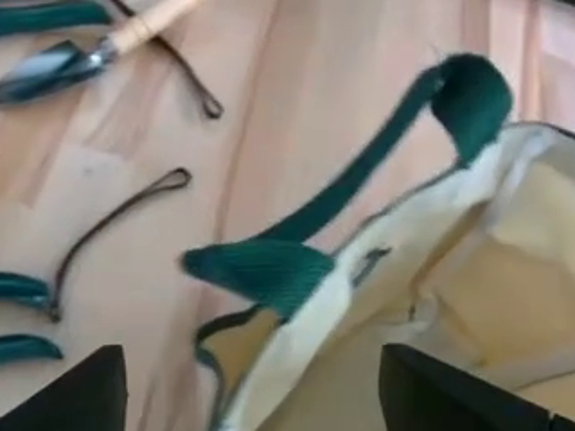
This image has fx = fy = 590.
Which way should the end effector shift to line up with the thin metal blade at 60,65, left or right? left
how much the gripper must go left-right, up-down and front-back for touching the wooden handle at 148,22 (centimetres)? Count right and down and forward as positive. -5.2, -7.6, 30.8
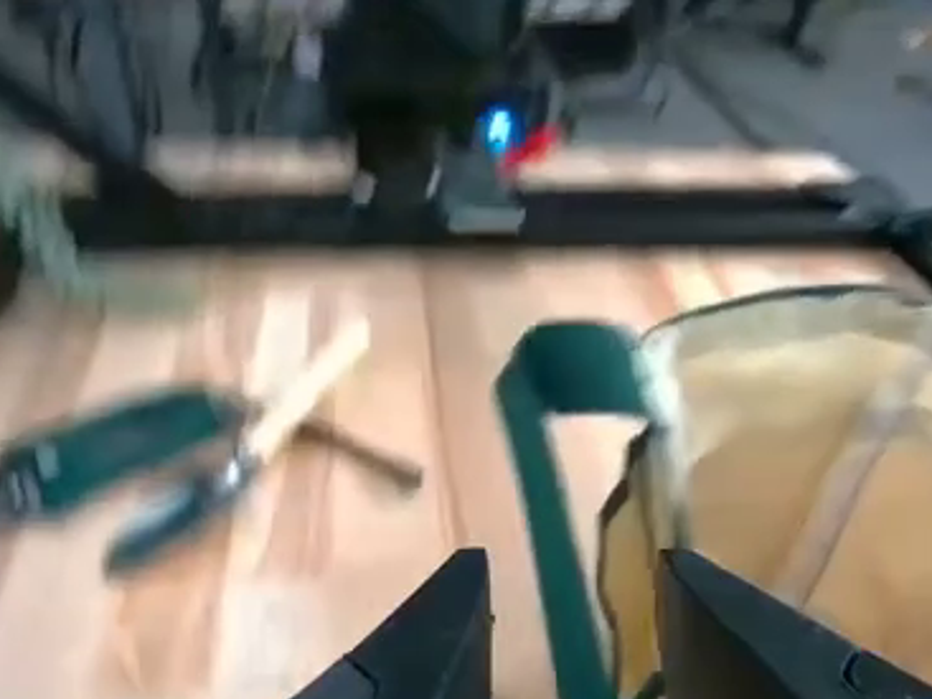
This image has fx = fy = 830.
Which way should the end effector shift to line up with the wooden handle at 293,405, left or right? left
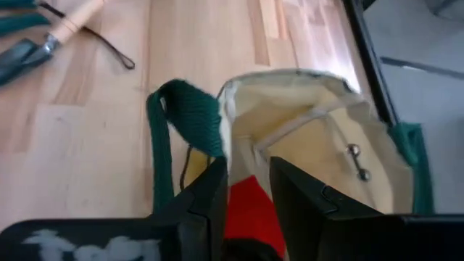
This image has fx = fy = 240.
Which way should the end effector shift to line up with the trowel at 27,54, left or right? left
